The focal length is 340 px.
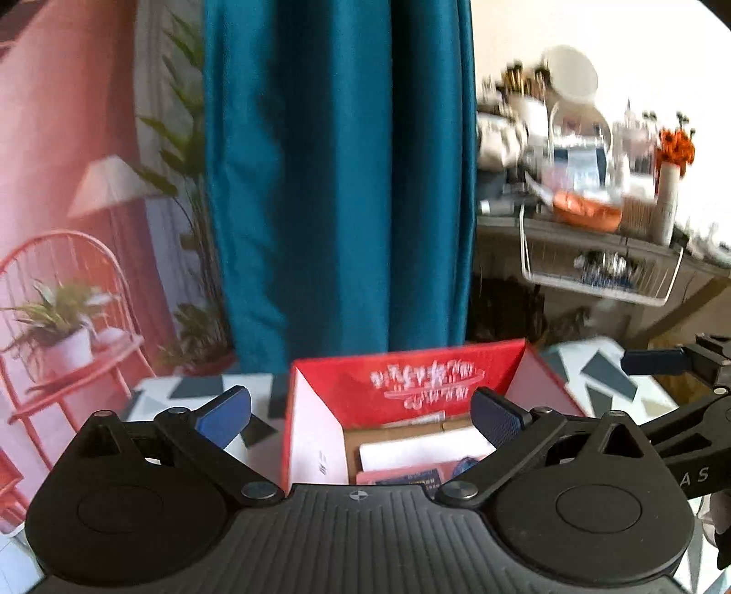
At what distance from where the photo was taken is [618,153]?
0.66 meters

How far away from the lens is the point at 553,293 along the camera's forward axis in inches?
42.33

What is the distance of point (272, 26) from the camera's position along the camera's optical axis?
0.28m

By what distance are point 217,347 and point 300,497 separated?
1.10 metres

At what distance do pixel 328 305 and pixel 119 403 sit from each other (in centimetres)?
69.8

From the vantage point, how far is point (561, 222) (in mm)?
542

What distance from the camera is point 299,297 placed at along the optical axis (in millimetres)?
506

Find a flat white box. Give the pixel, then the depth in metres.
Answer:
(421, 450), 0.404 metres

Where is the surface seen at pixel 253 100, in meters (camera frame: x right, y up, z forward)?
(-0.122, 0.241, 0.329)

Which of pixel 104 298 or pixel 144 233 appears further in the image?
pixel 144 233

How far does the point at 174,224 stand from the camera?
0.83 metres

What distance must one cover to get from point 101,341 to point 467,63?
0.99 meters

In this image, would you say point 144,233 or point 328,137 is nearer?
point 328,137

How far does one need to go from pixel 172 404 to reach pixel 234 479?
54.5 centimetres

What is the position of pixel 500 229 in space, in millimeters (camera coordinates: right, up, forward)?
(271, 151, 603)

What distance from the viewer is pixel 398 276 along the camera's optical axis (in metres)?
0.53

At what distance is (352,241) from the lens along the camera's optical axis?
1.454 ft

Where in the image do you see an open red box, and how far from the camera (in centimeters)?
[411, 379], 42.2 centimeters

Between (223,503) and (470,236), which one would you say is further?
(470,236)

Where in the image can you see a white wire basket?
[599,274]
